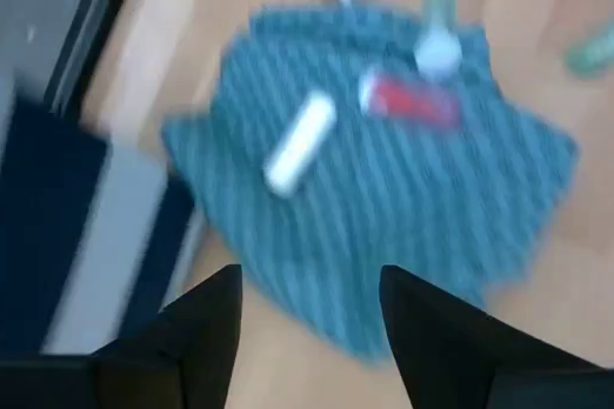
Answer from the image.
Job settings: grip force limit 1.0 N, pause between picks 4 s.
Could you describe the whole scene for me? The camera looks down past two black gripper fingers at a light wood-toned surface with a crumpled blue striped cloth on it. A white cylindrical object, a red object with a whitish end and part of a pale green and white item rest on or by the cloth. On the left is something with dark navy and pale grey stripes, and a green object is partly visible at the upper right.
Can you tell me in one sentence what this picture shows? A blurry view past two dark gripper fingers shows a rumpled blue striped cloth on a light wooden surface, with a white cylindrical object and a red and white object lying on it.
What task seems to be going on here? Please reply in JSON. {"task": "possibly picking up small items from a blue cloth or handling the cloth", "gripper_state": "open", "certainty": "low, the image is blurry and nothing is visibly held"}
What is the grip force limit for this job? 1.0 N
Measure how far the white tube seen at (299, 143) and the cloth seen at (387, 200) are from each other. roughly 3.2 inches
Tell me how far into the scene the white tube seen at (299, 143) sits, measured from the camera. roughly 12.0 inches
